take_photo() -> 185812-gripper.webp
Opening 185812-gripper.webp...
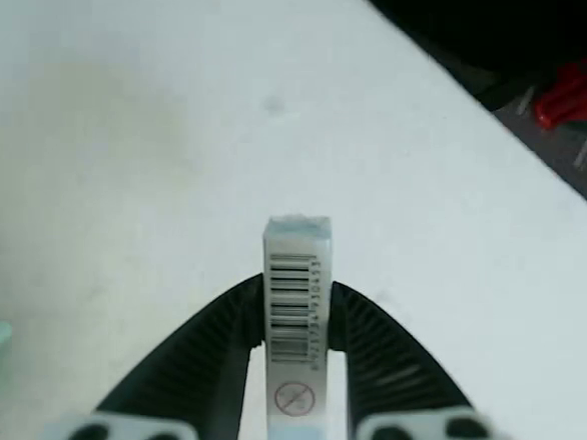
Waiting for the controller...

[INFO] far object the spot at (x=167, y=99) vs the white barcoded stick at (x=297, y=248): spot at (x=167, y=99)
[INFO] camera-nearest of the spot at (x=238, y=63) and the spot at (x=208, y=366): spot at (x=208, y=366)
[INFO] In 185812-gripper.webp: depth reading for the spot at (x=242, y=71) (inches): 11.1
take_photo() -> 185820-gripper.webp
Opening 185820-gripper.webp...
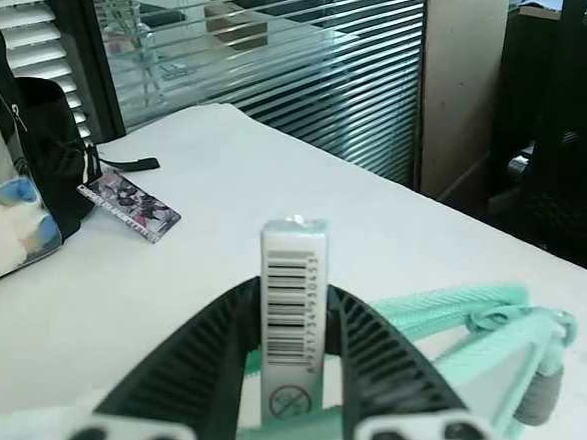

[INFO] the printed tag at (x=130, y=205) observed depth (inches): 18.9
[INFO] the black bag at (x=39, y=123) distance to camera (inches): 16.8
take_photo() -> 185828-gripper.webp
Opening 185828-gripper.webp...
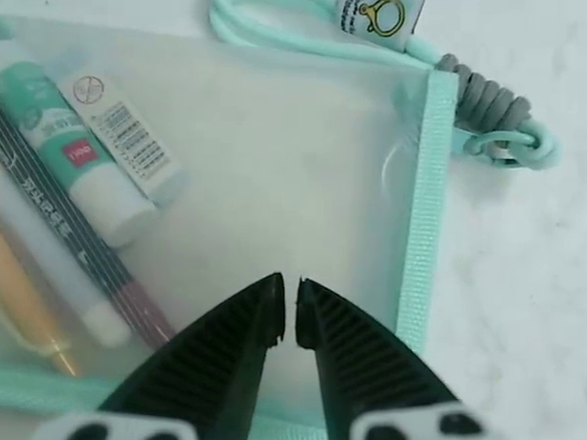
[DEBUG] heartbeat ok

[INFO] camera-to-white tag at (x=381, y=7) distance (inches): 6.2
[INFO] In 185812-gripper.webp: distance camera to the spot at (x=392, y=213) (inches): 11.5
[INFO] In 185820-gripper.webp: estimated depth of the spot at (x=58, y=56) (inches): 22.9
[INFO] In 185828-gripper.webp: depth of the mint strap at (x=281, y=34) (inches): 6.8
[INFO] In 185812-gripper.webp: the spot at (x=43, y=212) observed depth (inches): 9.5
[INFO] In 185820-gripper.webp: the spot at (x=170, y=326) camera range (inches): 15.1
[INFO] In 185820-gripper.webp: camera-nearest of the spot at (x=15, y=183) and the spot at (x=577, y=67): spot at (x=15, y=183)
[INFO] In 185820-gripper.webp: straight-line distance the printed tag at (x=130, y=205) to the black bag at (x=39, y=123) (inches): 4.4
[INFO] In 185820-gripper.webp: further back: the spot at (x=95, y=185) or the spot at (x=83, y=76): spot at (x=83, y=76)
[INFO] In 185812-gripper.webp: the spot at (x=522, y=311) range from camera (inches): 12.0
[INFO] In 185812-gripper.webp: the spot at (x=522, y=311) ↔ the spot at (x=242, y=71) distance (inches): 9.7
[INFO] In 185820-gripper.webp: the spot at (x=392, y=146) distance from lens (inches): 42.7
